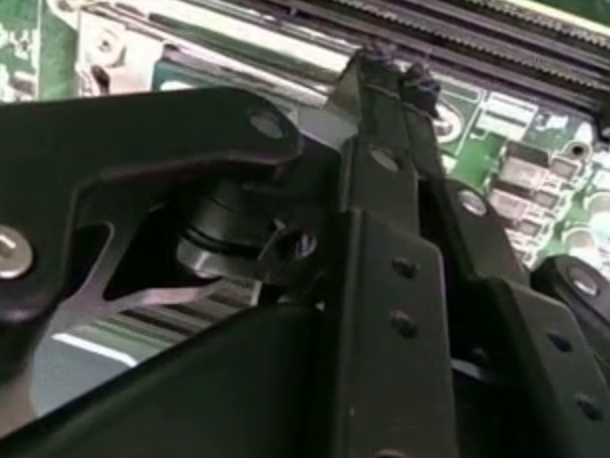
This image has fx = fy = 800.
What's the camera's distance to the point at 609,75?

6.5 inches.

Assess if the point at 501,433 is at a larger distance from the camera than the point at 389,113. Return a boolean.

False

From where the camera stands, is the point at 487,429 or the point at 357,165 closer?

The point at 487,429.

How far away does the point at 317,165 sit from the point where this was shot?

4.7 inches.

Estimate how far from the lens the point at 247,99 is.

4.5 inches.

For the log: distance between the point at 389,113 and the point at 501,433?

2.6 inches.

How much is the distance from the point at 609,75 to the point at 317,165?

3.2 inches.

